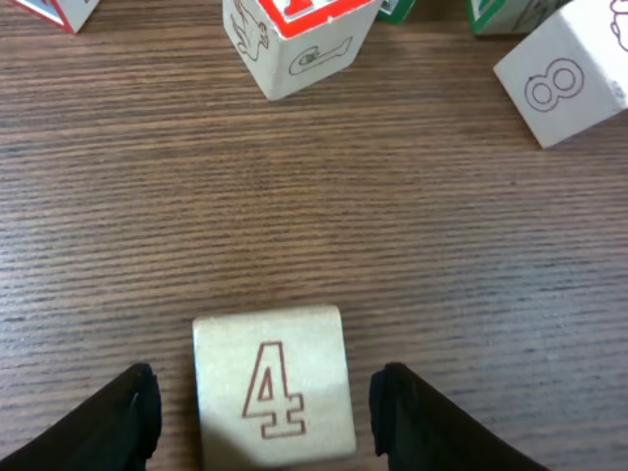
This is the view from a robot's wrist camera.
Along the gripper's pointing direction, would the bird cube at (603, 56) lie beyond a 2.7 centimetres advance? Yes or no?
yes
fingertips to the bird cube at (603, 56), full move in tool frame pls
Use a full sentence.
Measured from the fingertips in the end effector's frame, the bird cube at (603, 56) lies 8.4 centimetres to the right, 6.6 centimetres up and 4.4 centimetres forward.
